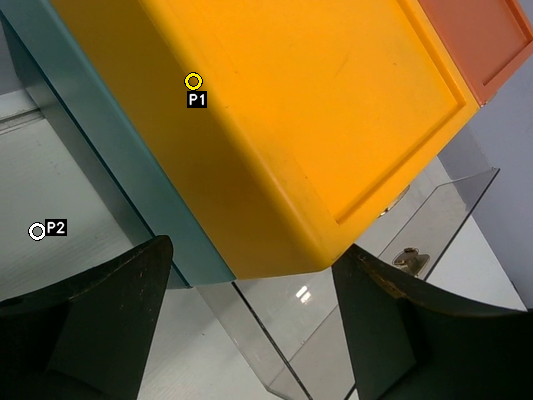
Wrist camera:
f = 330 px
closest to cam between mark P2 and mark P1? That would be mark P1.
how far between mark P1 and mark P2 About 23.1 cm apart.
